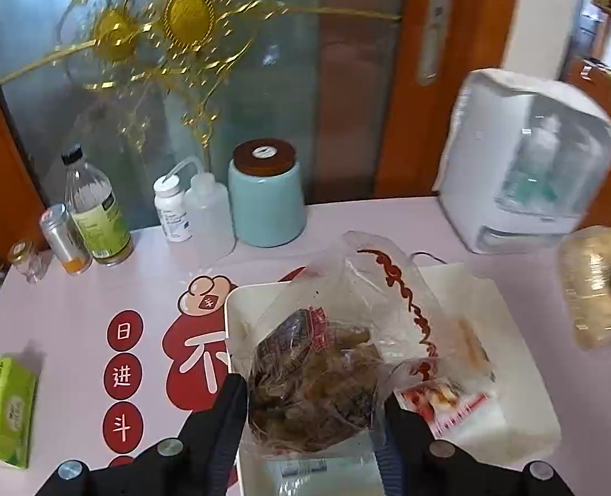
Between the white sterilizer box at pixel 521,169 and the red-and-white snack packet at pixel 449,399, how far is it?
34.3 cm
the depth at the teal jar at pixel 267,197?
45.3 cm
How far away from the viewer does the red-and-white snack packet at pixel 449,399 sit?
29.3 cm
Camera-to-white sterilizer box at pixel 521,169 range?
42.2 cm
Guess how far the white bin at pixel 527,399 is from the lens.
29.5 cm
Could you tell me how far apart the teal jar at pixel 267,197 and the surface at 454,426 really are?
35.3 cm
